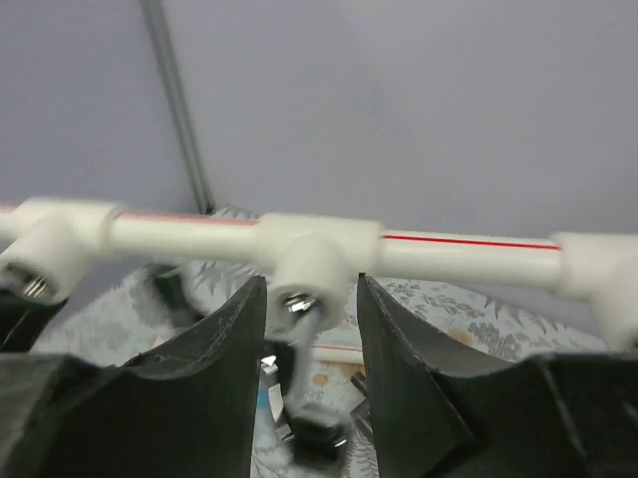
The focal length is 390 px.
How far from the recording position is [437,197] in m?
0.632

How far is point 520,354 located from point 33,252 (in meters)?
0.616

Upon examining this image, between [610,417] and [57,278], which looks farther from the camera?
[57,278]

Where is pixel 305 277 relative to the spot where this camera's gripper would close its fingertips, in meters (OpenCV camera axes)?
(-0.003, -0.001, 0.023)

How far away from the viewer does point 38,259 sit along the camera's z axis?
0.200 m

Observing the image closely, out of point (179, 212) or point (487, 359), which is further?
point (179, 212)

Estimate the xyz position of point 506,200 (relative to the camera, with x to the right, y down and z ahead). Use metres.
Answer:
(0.280, -0.059, 0.574)

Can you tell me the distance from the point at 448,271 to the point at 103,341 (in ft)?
2.081

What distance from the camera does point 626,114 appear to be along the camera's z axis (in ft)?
1.456

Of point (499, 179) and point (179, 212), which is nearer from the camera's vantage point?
point (499, 179)

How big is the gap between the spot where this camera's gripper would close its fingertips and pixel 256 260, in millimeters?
64

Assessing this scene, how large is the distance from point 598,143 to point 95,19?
76.4cm

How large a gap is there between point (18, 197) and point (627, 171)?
867mm

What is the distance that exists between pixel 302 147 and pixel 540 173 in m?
0.392

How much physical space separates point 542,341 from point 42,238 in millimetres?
652

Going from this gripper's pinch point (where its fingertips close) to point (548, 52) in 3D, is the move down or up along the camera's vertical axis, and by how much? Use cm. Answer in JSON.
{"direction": "up", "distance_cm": 23.7}

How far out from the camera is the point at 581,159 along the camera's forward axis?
49.3 cm

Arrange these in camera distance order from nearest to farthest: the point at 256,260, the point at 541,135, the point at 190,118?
the point at 256,260 < the point at 541,135 < the point at 190,118

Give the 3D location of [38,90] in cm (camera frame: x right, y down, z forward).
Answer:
(-42.8, -23.0, 59.2)

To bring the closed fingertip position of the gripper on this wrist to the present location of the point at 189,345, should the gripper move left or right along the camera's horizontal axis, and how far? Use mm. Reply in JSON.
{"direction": "left", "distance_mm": 26}

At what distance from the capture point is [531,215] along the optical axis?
56.7cm

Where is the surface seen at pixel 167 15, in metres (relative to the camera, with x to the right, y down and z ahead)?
(-0.273, -0.411, 0.706)

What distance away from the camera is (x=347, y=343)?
0.617 m

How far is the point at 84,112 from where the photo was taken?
26.01 inches

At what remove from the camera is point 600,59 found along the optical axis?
0.429 m

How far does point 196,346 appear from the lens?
0.277 ft

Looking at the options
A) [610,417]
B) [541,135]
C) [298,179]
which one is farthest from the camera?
[298,179]
